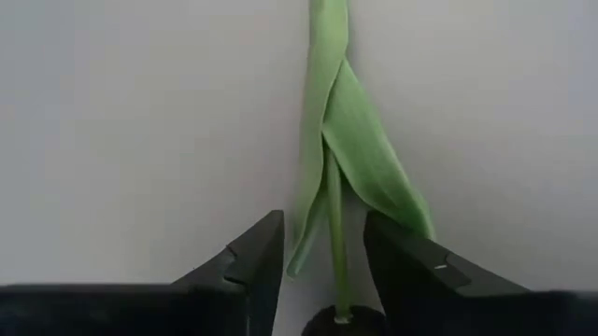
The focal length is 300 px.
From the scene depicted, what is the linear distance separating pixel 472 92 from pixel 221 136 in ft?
0.285

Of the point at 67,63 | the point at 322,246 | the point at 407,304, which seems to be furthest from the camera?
the point at 67,63

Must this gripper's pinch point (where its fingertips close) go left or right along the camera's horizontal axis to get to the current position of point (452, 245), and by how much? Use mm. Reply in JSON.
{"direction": "right", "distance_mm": 39}

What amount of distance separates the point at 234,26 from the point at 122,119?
6.1cm

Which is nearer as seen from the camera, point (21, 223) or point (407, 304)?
point (407, 304)

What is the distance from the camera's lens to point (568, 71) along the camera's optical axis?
0.086 m

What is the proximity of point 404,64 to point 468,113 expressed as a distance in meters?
0.025

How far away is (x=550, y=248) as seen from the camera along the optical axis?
3.61 inches

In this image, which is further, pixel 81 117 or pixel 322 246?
pixel 81 117

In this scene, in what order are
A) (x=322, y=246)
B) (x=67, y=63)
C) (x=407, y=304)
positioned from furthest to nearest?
(x=67, y=63) → (x=322, y=246) → (x=407, y=304)

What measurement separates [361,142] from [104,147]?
11.0 cm

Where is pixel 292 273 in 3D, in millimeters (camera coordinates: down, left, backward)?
(37, 3, -109)

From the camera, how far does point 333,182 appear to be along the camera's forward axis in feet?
0.328

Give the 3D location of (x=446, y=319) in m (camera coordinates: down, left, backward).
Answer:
(0.030, -0.029, -0.060)

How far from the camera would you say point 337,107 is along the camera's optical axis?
9.7cm

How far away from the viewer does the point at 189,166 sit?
0.395 feet

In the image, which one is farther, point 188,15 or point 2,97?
point 2,97

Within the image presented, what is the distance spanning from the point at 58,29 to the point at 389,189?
6.00 inches

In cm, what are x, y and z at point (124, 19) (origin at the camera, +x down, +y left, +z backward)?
(-6.1, 7.1, -12.1)

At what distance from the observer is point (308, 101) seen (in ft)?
0.337

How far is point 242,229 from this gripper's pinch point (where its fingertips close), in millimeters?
34

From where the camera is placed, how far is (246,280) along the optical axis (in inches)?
2.32

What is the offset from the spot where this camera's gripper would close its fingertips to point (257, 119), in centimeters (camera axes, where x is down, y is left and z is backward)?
(-3.7, 2.6, -0.2)

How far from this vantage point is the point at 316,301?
0.111 m

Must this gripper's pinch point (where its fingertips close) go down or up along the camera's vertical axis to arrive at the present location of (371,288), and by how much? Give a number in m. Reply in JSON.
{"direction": "down", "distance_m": 0.022}

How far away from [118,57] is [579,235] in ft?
0.575

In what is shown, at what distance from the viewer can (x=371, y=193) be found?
0.097 meters
